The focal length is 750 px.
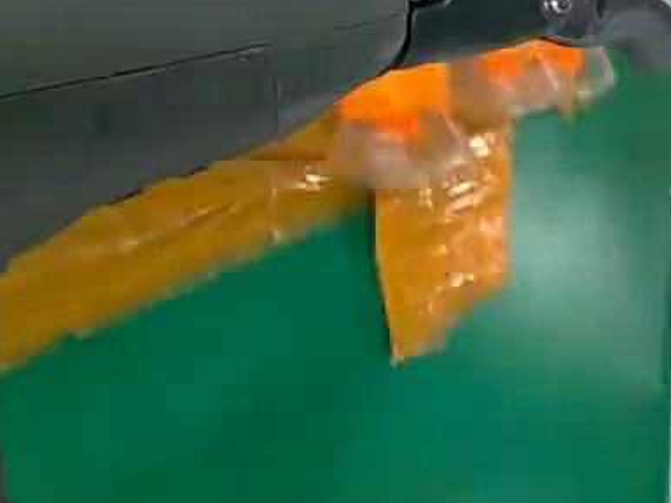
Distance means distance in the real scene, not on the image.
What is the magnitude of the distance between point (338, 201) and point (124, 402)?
0.136m

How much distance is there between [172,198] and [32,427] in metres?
0.097

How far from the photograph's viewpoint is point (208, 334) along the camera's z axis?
0.345m

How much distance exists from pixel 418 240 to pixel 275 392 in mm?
115

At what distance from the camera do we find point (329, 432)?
0.408m

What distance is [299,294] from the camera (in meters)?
0.380

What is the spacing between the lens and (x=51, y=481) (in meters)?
0.305

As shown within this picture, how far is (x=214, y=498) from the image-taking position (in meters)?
0.360

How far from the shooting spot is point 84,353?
30.7 cm

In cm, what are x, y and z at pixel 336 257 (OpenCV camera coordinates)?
(0.2, 0.3, 39.3)

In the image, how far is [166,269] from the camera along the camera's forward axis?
0.326m

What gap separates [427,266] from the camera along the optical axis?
43.7 cm

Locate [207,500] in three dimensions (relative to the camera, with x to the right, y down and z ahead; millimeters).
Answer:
(-54, 111, 357)

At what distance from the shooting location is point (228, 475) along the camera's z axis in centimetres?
36.4

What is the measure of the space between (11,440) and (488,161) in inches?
11.48

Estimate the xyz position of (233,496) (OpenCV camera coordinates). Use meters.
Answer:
(-0.045, 0.113, 0.368)

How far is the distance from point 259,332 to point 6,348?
11.0 cm
